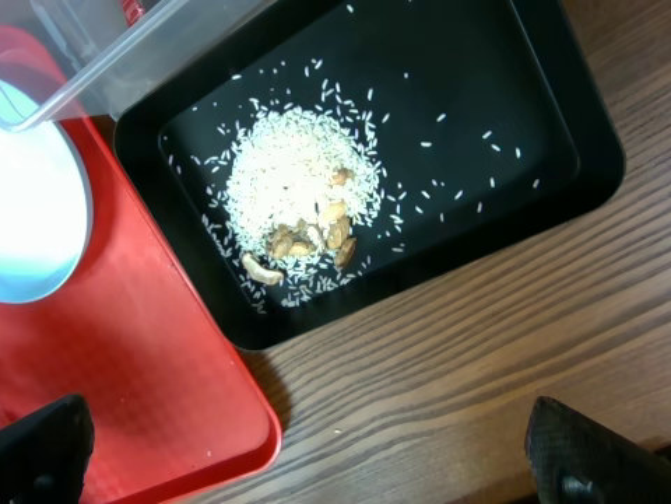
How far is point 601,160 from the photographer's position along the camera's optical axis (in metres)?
0.265

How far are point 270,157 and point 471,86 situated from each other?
138 mm

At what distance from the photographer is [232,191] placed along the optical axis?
0.328 metres

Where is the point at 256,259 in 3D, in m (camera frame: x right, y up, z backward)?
(-0.060, -0.006, -0.339)

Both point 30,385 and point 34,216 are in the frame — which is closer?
point 34,216

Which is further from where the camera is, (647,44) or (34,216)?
(34,216)

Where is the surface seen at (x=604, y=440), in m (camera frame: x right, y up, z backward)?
(0.043, -0.030, -0.075)

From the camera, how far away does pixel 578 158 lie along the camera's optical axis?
11.16 inches

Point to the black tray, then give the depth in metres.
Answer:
[537, 126], 0.284 metres

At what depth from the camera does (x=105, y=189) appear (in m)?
0.346

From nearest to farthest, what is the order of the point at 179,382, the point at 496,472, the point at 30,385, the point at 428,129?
1. the point at 428,129
2. the point at 496,472
3. the point at 179,382
4. the point at 30,385

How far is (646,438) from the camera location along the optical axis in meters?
0.331

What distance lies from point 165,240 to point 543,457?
0.284 meters

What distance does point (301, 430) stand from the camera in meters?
0.381

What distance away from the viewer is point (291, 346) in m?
0.360

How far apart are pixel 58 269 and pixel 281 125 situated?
0.231 meters

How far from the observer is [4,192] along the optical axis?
0.359 m

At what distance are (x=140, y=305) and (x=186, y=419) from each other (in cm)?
11.2
